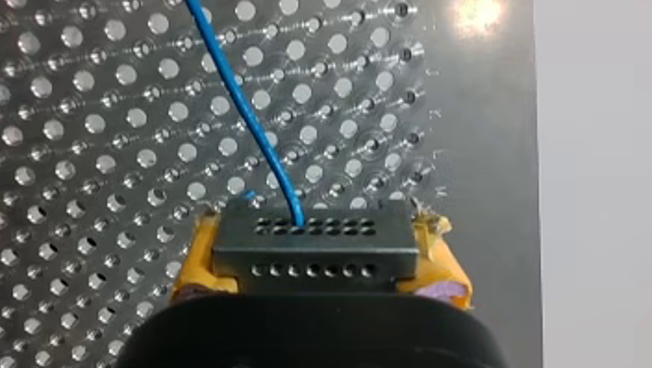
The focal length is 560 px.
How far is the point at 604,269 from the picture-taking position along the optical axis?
1.164ft

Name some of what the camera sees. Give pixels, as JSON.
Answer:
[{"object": "connector", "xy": [313, 246]}]

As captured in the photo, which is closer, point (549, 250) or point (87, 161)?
point (87, 161)

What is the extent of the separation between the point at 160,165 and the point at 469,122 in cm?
16.5

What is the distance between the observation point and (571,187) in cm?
33.7

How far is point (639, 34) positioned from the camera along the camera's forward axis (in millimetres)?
317

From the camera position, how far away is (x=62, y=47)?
0.859 ft

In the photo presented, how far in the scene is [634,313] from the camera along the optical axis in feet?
1.20

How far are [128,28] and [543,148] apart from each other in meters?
0.23

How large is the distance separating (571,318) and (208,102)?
0.871 ft

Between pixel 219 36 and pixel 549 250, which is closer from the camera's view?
pixel 219 36

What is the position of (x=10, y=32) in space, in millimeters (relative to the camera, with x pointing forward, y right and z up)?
(258, -145, 70)

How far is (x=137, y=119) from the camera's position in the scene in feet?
0.89

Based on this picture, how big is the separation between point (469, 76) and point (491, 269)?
11.4 centimetres

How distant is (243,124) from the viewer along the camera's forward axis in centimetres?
27.7

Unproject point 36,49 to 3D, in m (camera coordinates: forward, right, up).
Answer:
(0.261, -0.134, 0.062)

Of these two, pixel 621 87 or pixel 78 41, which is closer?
pixel 78 41

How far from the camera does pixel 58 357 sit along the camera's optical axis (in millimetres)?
299
